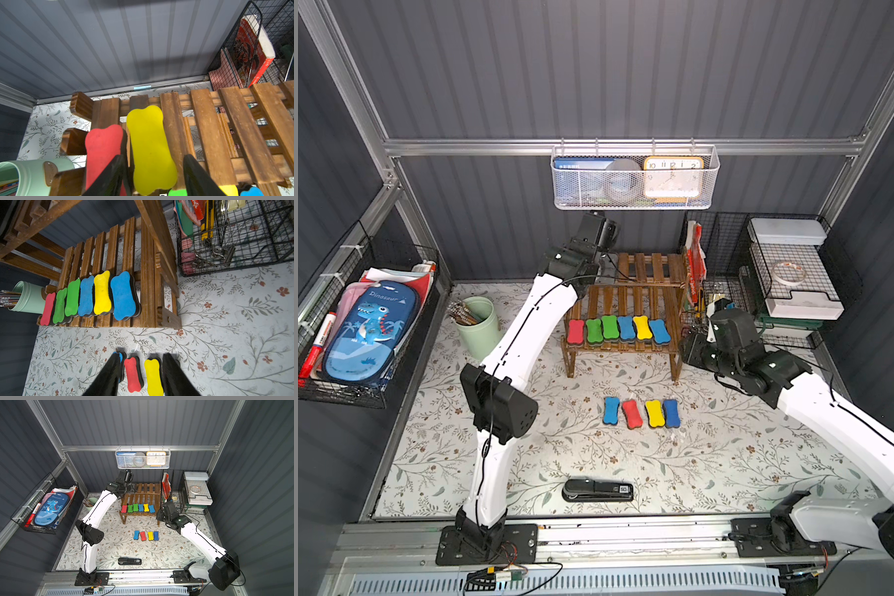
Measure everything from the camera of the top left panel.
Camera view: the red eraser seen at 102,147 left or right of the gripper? Left
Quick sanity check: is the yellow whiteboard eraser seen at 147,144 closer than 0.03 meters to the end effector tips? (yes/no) Yes
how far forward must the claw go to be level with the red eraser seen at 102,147 1.2 centimeters
